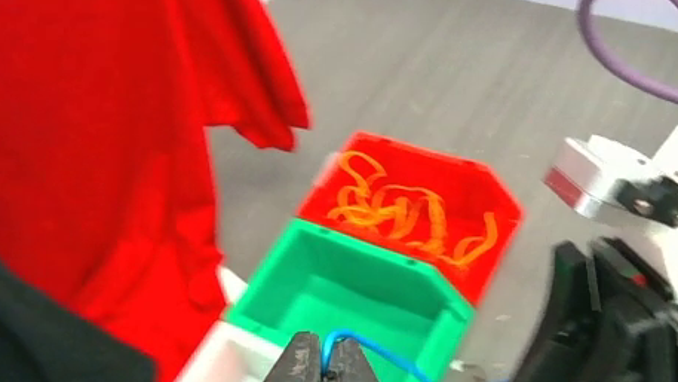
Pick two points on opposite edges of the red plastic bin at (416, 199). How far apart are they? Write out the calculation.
Physical size ≈ 18.7 cm
Opposite edges: (331, 160), (505, 249)
Size in pixels = √((505 − 331)² + (249 − 160)²) = 195 px
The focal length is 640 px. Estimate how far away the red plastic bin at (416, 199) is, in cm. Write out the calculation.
Distance from the camera = focal length × physical size / size in pixels = 640 × 18.7 / 195 = 61.4 cm
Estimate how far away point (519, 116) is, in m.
0.73
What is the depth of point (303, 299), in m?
0.64
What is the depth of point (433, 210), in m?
0.64
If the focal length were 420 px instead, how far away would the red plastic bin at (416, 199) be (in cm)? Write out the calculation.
Distance from the camera = focal length × physical size / size in pixels = 420 × 18.7 / 195 = 40.3 cm
